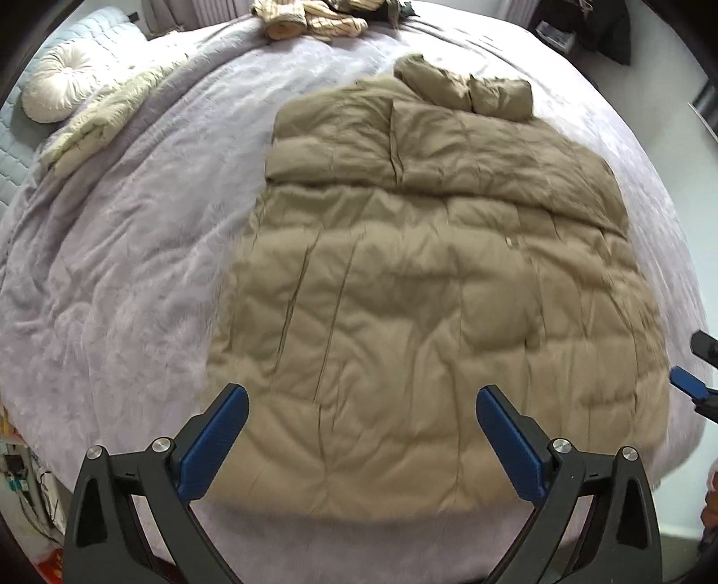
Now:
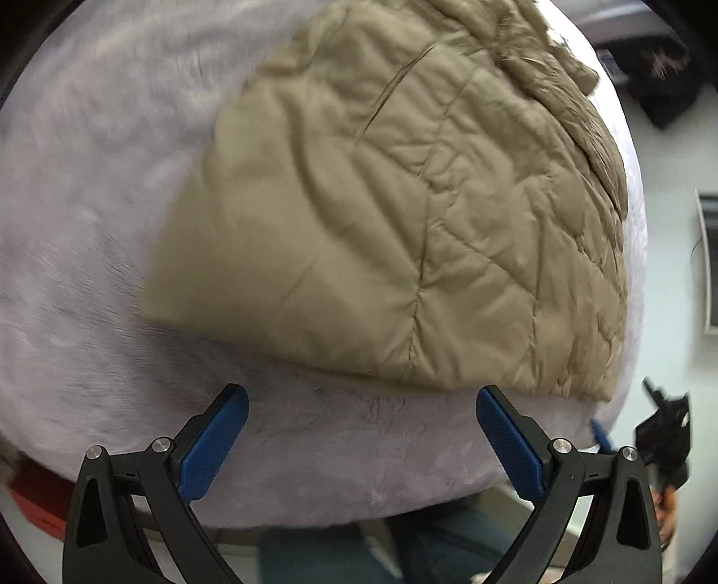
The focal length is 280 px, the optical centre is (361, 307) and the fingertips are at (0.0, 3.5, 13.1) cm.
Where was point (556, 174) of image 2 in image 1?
[470, 302]
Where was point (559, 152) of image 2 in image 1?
[473, 268]
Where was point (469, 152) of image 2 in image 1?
[357, 354]
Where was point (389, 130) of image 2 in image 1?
[287, 377]
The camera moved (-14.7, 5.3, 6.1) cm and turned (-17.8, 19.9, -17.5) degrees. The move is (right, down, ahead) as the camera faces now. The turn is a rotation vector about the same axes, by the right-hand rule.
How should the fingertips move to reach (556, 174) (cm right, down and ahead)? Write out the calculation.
In image 1: (470, 302)
Lens distortion: too large to triangulate
Depth ~ 18.1 cm
Right of the camera ~ 17.2 cm
Down from the camera ~ -11.7 cm
From the fingertips = (right, down, depth) - fingertips = (17.2, -11.7, 18.1) - (0.0, 3.5, 13.1) = (17.2, -15.2, 5.0) cm
Would closing now pinch that exact spot? no
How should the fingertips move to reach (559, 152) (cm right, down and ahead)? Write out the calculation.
In image 1: (473, 268)
Lens distortion: too large to triangulate
Depth ~ 18.1 cm
Right of the camera ~ 18.6 cm
Down from the camera ~ -14.4 cm
From the fingertips = (right, down, depth) - fingertips = (18.6, -14.4, 18.1) - (0.0, 3.5, 13.1) = (18.6, -17.9, 5.0) cm
Would closing now pinch that exact spot? no
